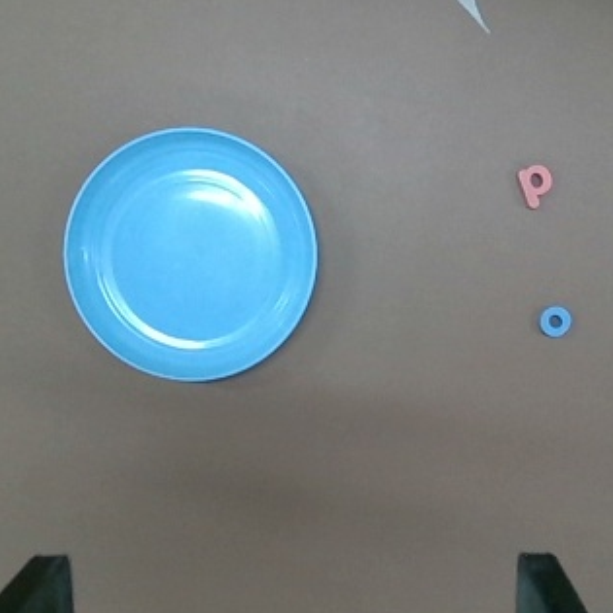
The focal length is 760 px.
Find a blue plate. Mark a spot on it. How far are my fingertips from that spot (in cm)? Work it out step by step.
Where the fingertips would meet: at (297, 570), depth ~ 16.4 cm
Blue plate: at (189, 255), depth ~ 60.7 cm
Forward = object depth - fingertip depth = 60.7 - 16.4 = 44.3 cm
Right of the fingertips ~ -11.4 cm
Down from the fingertips ~ -8.6 cm
Straight-line distance = sqrt(forward**2 + right**2 + down**2) = sqrt(44.3**2 + (-11.4)**2 + (-8.6)**2) = 46.5 cm
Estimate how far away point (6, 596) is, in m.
0.132
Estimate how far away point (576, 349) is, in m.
0.621
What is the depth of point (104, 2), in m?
0.596
